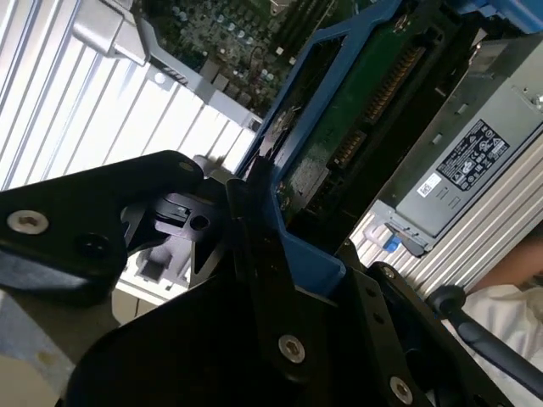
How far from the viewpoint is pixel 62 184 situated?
8.1 cm

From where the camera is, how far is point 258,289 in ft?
0.256

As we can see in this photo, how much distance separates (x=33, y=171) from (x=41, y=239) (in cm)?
51.7

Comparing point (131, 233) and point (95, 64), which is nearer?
point (131, 233)

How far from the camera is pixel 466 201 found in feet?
1.212

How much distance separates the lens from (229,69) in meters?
0.436

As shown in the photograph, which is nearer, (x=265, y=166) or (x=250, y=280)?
(x=250, y=280)

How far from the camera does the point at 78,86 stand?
0.441 m

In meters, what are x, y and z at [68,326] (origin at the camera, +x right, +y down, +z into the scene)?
(-0.039, 0.024, 0.064)

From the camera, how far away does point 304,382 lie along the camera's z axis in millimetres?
62

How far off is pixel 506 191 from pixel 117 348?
65.6 centimetres

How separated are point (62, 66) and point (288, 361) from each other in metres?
0.500

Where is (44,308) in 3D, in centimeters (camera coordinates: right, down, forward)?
(-4.4, 2.1, 6.4)

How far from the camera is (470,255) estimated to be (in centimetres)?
60.1

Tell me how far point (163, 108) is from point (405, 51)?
0.408m

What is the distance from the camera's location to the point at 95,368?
0.056 metres

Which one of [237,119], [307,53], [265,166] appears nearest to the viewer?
[265,166]

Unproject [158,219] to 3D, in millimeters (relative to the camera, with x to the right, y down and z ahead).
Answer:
(-36, 6, 109)

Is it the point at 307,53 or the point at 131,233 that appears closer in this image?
the point at 131,233

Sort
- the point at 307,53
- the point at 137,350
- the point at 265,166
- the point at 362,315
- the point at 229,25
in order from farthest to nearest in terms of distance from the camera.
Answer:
the point at 229,25
the point at 307,53
the point at 265,166
the point at 362,315
the point at 137,350

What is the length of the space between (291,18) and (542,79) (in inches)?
11.03

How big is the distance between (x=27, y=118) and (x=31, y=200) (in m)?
0.484

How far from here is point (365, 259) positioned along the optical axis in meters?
0.581
